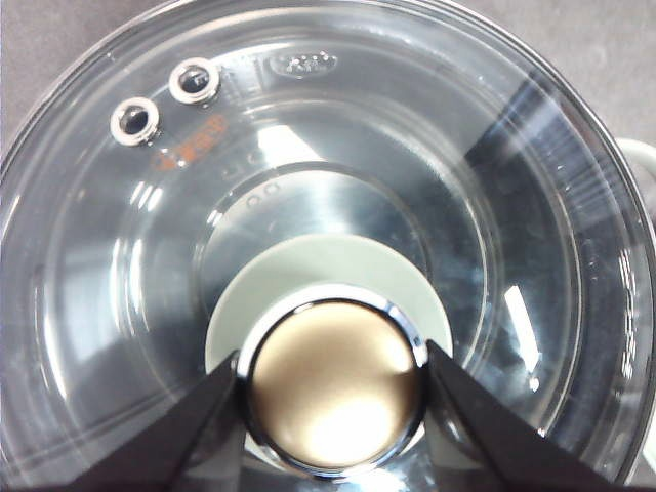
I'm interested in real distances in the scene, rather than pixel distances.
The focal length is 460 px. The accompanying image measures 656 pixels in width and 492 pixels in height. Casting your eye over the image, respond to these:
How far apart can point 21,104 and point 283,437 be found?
0.286 metres

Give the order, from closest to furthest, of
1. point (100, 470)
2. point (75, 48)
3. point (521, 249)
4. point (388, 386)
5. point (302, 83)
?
point (100, 470)
point (388, 386)
point (302, 83)
point (521, 249)
point (75, 48)

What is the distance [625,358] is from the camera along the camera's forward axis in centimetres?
17.0

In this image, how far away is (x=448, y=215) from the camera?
0.836ft

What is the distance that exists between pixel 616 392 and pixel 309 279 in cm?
12.6

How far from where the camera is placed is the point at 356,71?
0.180m

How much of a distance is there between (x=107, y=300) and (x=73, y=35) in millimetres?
180

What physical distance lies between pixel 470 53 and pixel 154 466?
0.155 metres

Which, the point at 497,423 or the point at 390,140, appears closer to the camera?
the point at 497,423

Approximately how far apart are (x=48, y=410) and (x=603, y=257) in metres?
0.213

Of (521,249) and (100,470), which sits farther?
(521,249)

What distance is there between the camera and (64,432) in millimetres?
174

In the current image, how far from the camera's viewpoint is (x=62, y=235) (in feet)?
0.568

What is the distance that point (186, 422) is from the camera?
89mm

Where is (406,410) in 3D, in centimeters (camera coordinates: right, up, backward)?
(1.5, -3.7, -10.6)

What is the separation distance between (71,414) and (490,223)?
0.659 ft

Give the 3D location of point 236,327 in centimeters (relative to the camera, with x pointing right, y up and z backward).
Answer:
(-2.8, -2.2, -12.4)

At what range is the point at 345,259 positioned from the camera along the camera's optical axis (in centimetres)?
12.8

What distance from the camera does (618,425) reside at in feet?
0.554

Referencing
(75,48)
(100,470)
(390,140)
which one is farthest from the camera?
(75,48)

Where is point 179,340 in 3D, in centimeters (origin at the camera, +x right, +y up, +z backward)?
(-8.6, -5.1, -24.9)

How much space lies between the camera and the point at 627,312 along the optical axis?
0.561 feet
